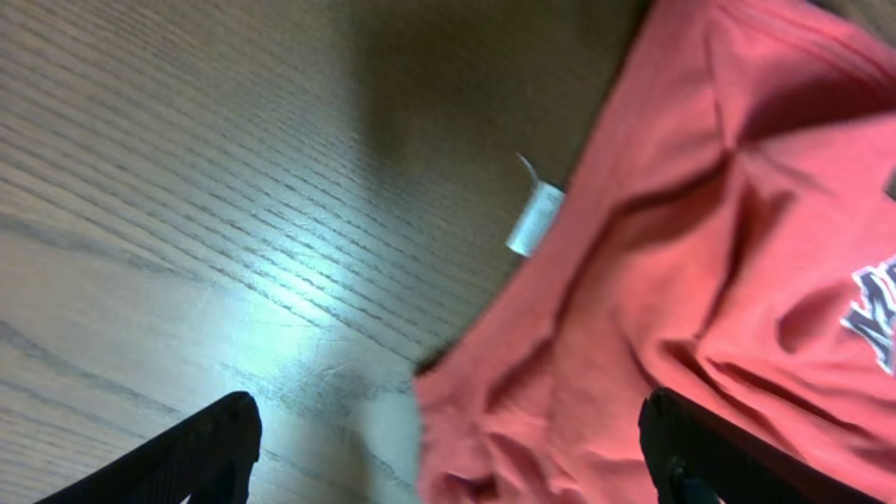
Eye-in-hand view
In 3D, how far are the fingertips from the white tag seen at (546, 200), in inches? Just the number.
4.8

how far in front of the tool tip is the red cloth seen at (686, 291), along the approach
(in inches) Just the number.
3.6

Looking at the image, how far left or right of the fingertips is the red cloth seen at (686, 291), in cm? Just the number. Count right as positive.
9.8

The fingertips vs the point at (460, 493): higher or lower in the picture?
higher

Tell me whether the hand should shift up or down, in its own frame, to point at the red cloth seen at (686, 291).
down

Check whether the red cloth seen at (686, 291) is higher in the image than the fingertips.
yes

